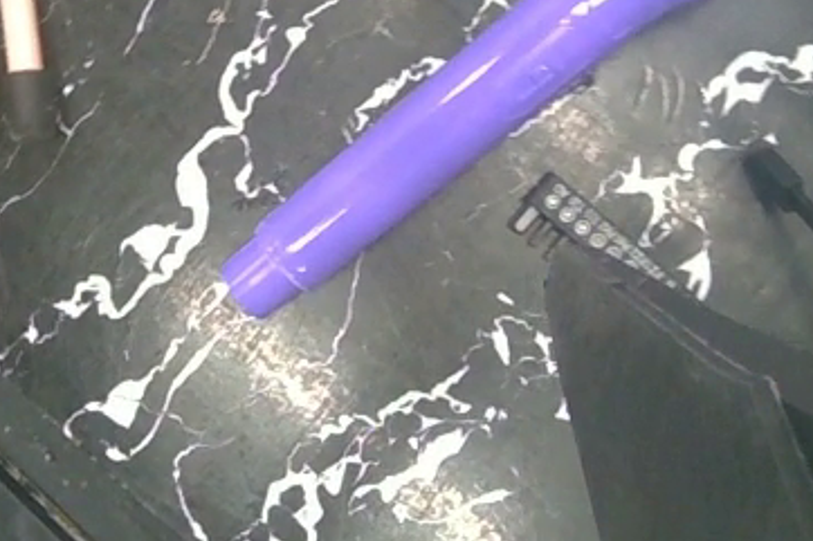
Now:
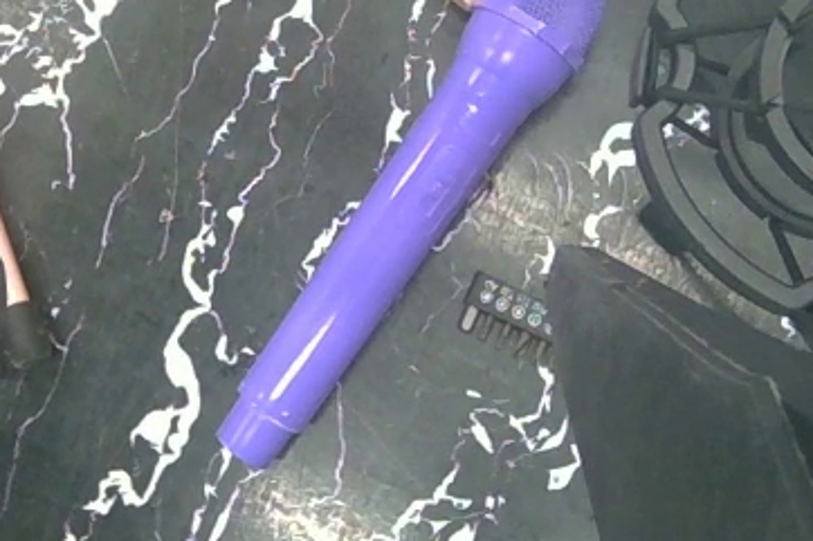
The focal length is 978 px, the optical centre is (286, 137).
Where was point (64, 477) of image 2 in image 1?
[39, 268]
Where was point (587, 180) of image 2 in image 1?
[699, 105]
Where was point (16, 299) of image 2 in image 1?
[31, 68]
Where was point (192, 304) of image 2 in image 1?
[222, 121]
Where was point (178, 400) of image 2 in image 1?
[182, 220]
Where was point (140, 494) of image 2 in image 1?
[117, 307]
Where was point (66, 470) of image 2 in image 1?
[43, 261]
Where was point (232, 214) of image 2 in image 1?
[292, 34]
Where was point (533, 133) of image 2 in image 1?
[655, 35]
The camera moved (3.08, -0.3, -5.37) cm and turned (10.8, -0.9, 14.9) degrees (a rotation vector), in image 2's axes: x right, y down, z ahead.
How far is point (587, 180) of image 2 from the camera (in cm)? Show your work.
Same point in image 1: (699, 105)
Lens distortion: small
With the camera's turn undone = (699, 105) rotated by (-10.8, 0.9, -14.9) degrees = (719, 180)
Parallax in x = 719 - 587 = 132 px
Pixels from centre = 719 - 286 = 433 px
Depth = (focal length * move right - pixels from centre * move ahead) / parallax = (978 * 3.08 - 433 * (-5.37)) / 132 = (3012.24 - (-2325.21)) / 132 = 5337.45 / 132 = 40.4 cm
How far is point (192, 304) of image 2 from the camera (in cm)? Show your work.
Same point in image 1: (222, 121)
Lens distortion: small
With the camera's turn undone = (222, 121) rotated by (-10.8, 0.9, -14.9) degrees = (259, 320)
Parallax in x = 259 - 192 = 67 px
Pixels from centre = 259 - 286 = -27 px
Depth = (focal length * move right - pixels from centre * move ahead) / parallax = (978 * 3.08 - (-27) * (-5.37)) / 67 = (3012.24 - 144.99) / 67 = 2867.25 / 67 = 42.8 cm
